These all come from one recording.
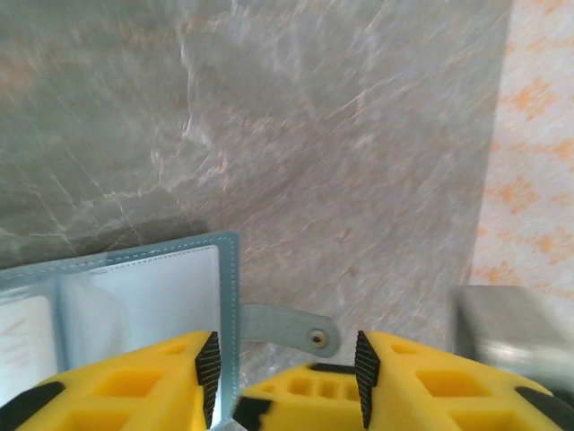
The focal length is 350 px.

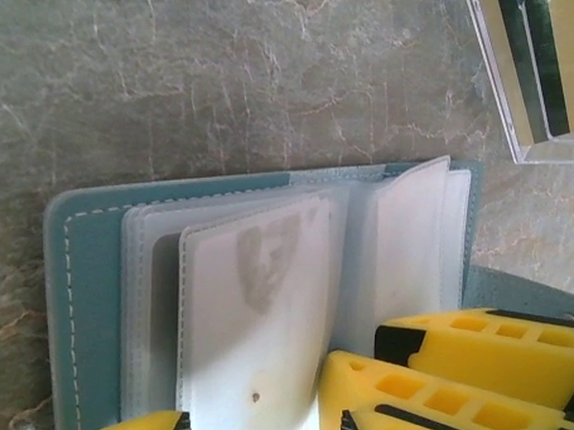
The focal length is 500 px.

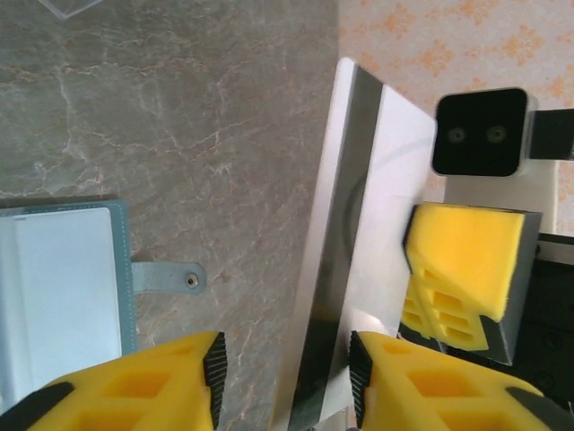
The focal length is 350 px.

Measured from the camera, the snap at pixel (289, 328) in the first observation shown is 18.6 centimetres away.
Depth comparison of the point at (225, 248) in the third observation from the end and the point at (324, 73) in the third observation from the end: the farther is the point at (324, 73) in the third observation from the end.
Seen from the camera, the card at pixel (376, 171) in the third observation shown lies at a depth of 8.7 centimetres.
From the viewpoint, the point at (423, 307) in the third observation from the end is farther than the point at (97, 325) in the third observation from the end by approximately 29.1 centimetres.
